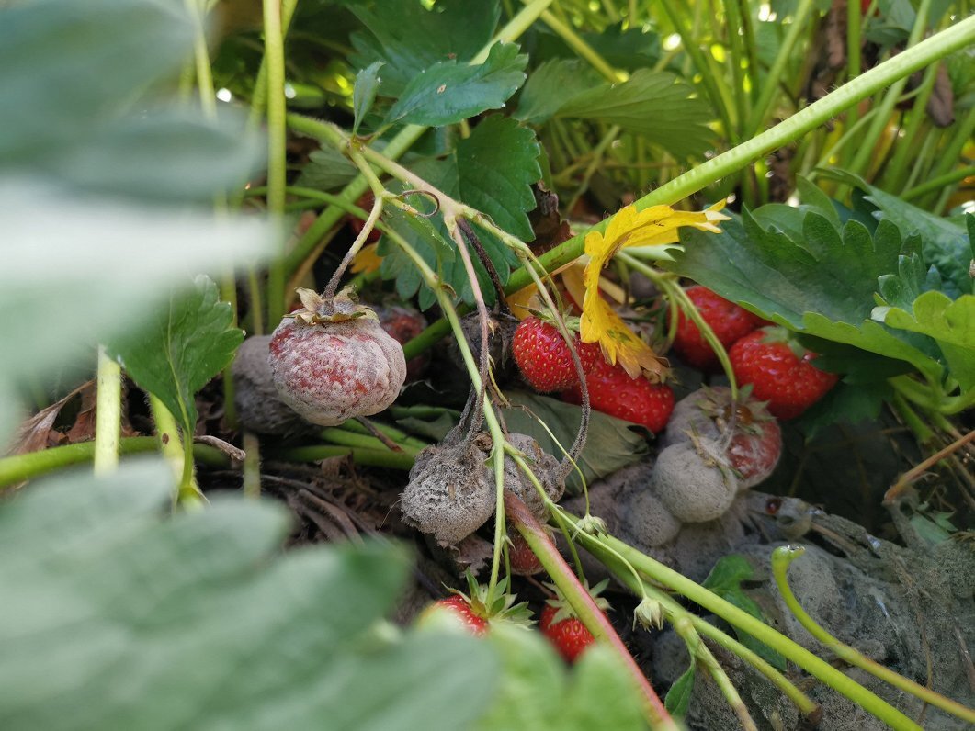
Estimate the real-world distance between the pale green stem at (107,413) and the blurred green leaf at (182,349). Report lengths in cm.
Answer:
2.2
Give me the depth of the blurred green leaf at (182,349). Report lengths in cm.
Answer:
28.1
